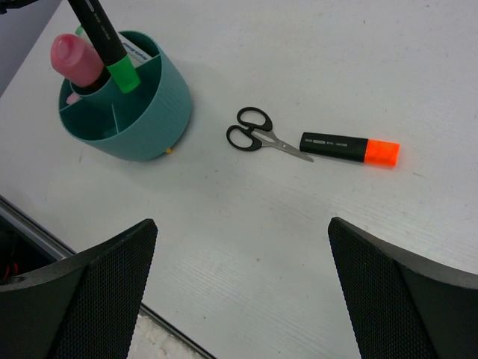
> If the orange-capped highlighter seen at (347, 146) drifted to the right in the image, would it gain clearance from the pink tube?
Yes.
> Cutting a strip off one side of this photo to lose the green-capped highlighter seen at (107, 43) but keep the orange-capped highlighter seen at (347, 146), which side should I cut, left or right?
Left.
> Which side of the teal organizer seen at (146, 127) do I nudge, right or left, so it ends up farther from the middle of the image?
Right.
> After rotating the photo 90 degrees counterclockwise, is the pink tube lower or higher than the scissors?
Lower.
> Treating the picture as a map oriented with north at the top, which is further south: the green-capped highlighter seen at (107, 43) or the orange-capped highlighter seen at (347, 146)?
The orange-capped highlighter.
